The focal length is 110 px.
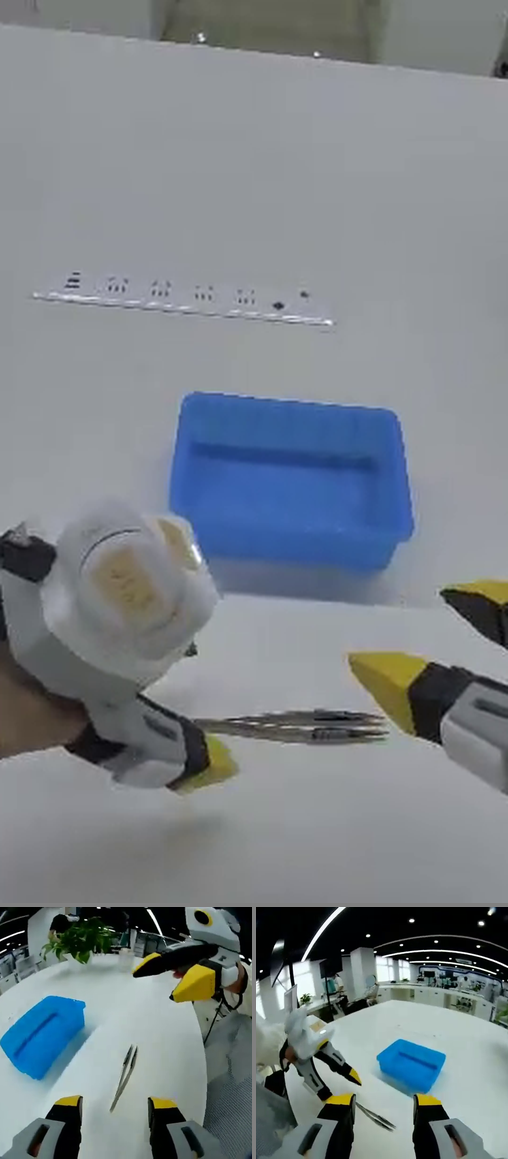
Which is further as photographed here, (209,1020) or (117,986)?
(209,1020)

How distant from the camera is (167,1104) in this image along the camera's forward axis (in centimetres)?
8.2

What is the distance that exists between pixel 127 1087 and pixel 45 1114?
134 mm

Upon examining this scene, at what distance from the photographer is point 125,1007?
0.296m

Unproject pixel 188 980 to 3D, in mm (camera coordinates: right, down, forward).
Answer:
(49, -42, 71)

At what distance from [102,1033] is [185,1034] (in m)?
0.202

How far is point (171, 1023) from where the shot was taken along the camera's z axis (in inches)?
10.87

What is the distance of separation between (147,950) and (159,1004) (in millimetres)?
5907

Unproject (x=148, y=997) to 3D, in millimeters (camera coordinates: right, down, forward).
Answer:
(75, -117, 353)

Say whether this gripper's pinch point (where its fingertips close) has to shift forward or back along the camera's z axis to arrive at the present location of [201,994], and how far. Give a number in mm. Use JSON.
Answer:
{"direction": "back", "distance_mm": 35}

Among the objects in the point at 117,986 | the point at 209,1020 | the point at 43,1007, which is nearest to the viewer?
the point at 43,1007

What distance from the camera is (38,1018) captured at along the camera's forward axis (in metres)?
0.196

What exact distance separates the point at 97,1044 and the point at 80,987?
0.274m

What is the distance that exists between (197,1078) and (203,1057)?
68mm

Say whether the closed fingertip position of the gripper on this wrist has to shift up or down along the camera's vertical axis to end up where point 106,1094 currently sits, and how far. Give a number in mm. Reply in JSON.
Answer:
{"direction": "down", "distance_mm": 19}

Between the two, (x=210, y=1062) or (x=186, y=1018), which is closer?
(x=210, y=1062)

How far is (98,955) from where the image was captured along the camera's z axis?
1.019 m

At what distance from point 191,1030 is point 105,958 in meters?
1.040

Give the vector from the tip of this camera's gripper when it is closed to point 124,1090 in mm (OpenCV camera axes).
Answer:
(4, 16, 39)

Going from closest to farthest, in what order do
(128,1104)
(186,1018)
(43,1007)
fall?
1. (128,1104)
2. (43,1007)
3. (186,1018)

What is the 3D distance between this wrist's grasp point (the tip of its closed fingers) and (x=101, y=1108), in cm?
4.6

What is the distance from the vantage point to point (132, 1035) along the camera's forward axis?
22.6 centimetres

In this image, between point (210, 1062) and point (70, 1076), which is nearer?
point (70, 1076)

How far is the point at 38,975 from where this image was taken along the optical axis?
0.526m

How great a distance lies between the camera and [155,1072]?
0.177m

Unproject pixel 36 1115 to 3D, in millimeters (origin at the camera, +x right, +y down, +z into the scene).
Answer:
(-131, 120, 88)

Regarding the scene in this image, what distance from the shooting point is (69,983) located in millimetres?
389
